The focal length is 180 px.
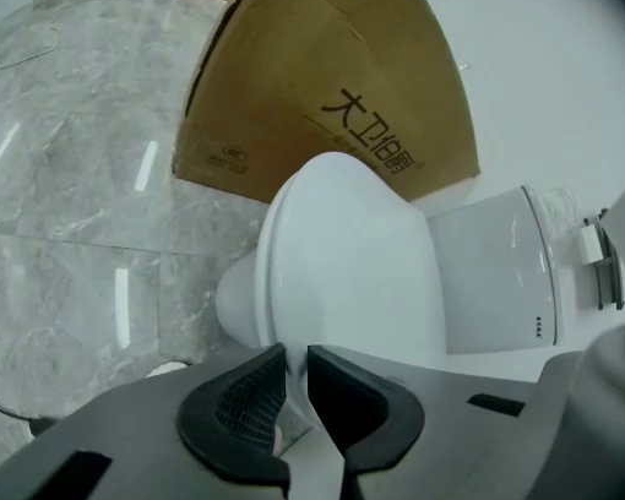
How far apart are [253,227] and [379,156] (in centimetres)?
43.2

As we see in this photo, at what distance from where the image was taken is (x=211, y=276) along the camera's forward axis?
1.462 feet

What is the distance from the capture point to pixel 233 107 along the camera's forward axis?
0.941ft

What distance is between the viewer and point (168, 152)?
1.386 feet

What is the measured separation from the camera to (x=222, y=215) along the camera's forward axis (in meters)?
0.511

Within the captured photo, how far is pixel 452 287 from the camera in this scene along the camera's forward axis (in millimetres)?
379

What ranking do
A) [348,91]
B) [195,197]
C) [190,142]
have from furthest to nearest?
[195,197] > [190,142] > [348,91]

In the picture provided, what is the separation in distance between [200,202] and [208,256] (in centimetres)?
16.2

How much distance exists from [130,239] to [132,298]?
141mm

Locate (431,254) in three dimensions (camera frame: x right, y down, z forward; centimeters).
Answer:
(26.0, 0.8, 37.4)

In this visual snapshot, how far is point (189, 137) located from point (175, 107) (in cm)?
34.8

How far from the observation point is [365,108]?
0.330 m

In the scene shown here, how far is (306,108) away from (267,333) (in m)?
0.397

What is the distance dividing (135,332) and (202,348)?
0.546 feet

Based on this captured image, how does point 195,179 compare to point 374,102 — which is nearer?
point 374,102

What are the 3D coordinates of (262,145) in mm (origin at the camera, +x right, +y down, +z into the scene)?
(-112, -248, 394)

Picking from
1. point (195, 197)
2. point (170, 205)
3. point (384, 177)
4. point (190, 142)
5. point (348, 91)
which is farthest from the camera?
point (384, 177)

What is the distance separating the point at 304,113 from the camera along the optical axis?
33.0cm

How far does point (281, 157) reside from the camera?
44.0 cm

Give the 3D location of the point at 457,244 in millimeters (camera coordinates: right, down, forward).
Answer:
(348, -15, 391)

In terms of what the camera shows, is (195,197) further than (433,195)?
No

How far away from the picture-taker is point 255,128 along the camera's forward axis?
34.4 centimetres
